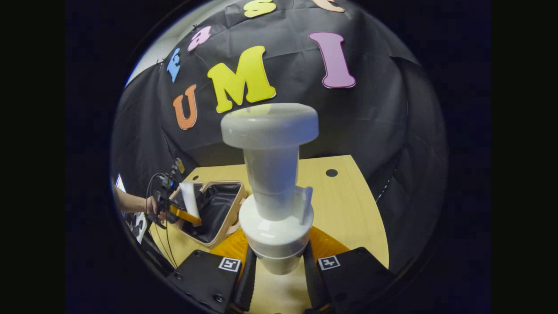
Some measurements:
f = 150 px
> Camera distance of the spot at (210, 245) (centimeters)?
Roughly 33.6 centimeters.
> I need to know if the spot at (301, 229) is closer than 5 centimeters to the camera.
no
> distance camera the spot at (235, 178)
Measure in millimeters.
I'd estimate 787 millimeters.
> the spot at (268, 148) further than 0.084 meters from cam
no
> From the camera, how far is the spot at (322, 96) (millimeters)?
The spot at (322, 96) sits about 604 millimeters away.
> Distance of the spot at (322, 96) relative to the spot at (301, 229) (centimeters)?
roughly 67.4 centimeters
